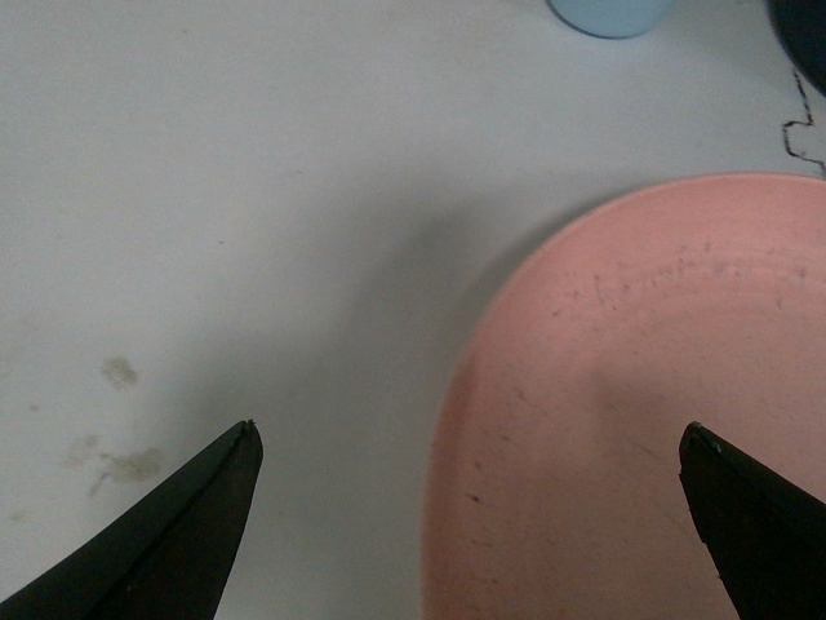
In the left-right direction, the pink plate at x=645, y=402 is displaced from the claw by six centimetres to the right.
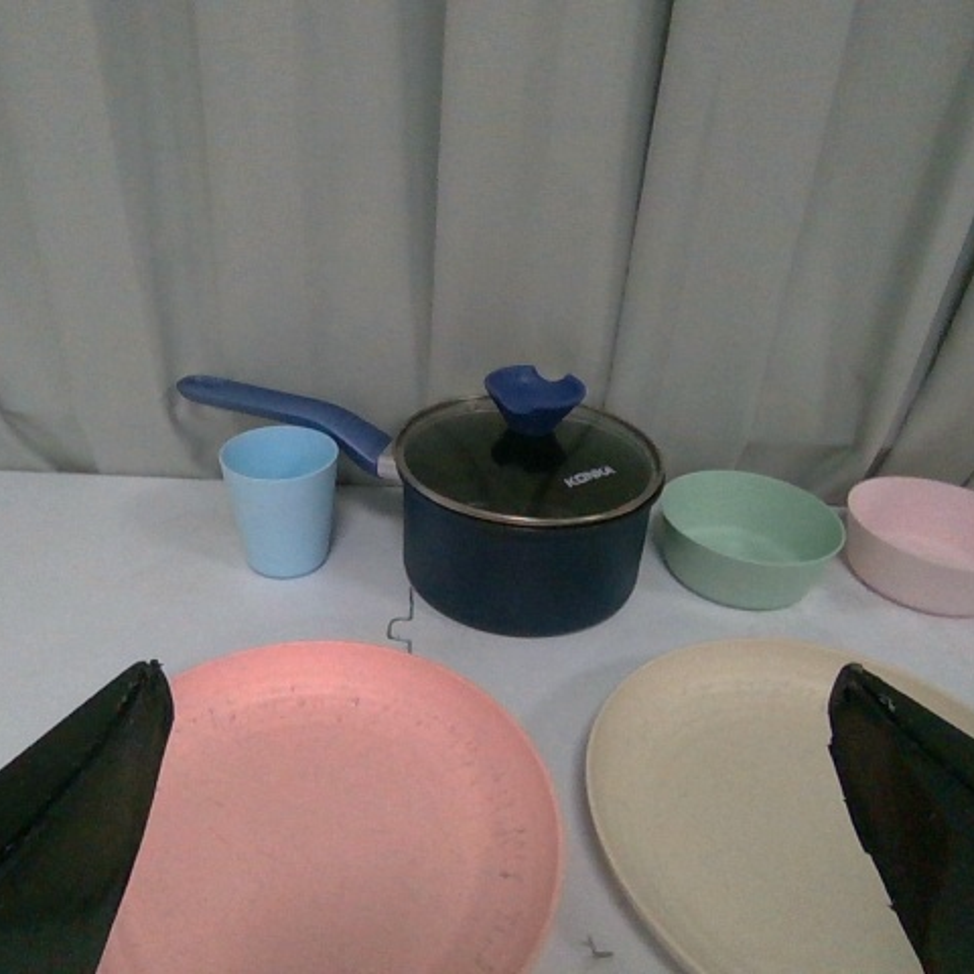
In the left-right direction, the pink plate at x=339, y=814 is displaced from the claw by four centimetres to the left.
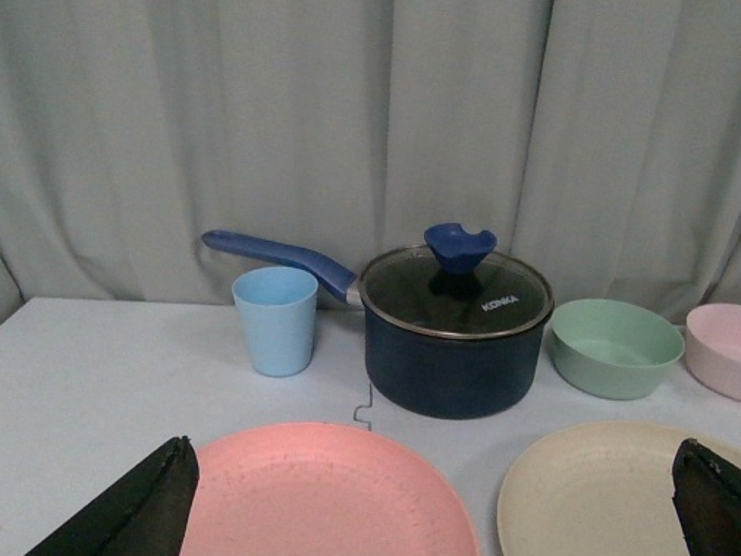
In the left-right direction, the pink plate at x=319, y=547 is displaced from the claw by four centimetres to the left.
